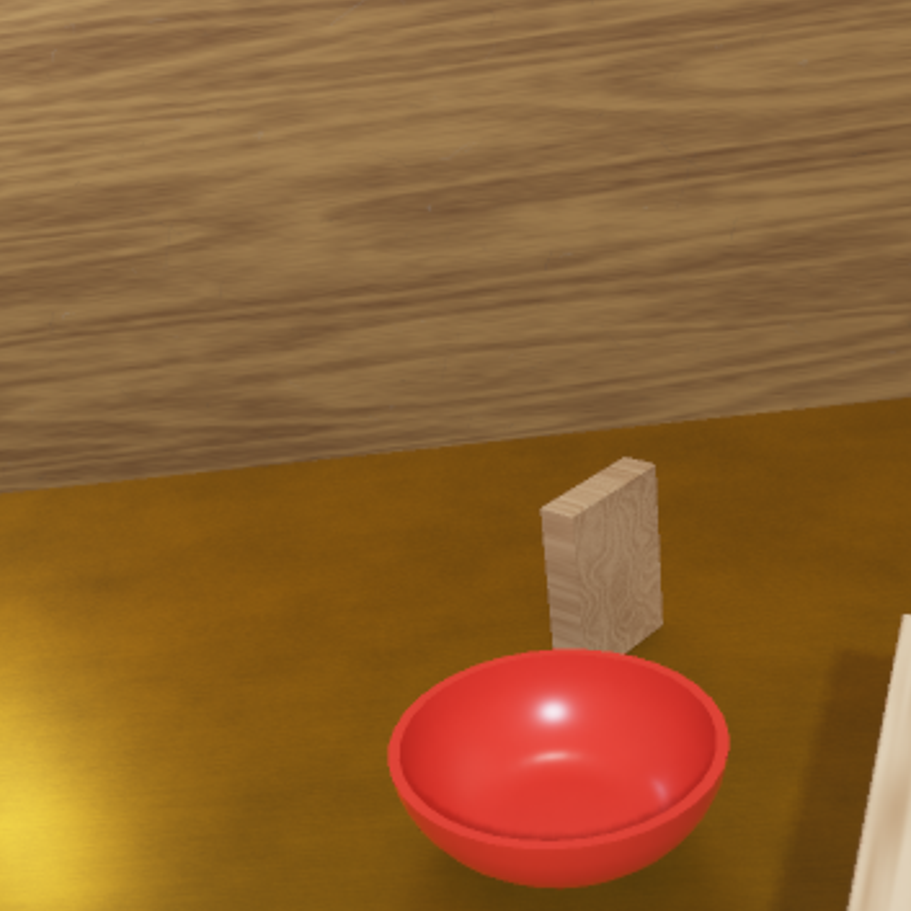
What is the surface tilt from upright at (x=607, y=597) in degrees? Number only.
0

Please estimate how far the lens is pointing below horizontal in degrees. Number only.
23

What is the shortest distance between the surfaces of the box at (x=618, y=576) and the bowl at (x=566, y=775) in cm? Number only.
2.7

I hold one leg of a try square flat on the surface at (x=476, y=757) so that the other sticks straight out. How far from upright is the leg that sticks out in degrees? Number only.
45

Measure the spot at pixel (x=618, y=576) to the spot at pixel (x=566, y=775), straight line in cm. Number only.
7.5

